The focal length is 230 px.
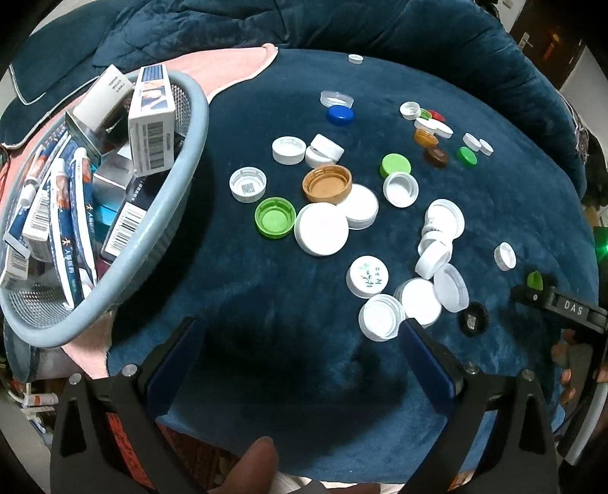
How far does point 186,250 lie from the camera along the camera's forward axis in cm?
15.7

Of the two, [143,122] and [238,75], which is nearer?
[143,122]

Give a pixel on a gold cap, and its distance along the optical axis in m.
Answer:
[326, 184], 0.182 m

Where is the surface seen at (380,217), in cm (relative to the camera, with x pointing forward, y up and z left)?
(18.5, 2.9, -6.2)

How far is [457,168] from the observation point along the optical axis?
221mm

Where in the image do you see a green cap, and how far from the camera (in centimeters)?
(274, 217), 17.1 centimeters

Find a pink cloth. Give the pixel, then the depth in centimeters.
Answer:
(227, 68), 28.3 centimeters

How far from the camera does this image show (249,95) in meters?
0.238

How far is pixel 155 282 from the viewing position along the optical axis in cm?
14.6

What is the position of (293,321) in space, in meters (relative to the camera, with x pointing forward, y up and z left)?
(0.148, -0.044, 0.008)

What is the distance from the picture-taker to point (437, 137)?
0.784ft

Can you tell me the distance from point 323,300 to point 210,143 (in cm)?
18.1

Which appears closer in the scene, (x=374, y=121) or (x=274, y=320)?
(x=274, y=320)

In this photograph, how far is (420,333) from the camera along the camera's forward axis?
0.298 feet

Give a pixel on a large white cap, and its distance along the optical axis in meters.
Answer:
(321,234), 0.160 meters

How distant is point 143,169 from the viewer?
0.091m

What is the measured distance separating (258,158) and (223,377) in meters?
0.179

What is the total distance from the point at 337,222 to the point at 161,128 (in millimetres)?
127

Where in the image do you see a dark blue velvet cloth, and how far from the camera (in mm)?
(289, 273), 160 mm

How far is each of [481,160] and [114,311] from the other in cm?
45.2

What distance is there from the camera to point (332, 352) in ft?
0.468

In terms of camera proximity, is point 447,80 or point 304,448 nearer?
point 304,448

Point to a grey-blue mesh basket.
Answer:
[181, 178]
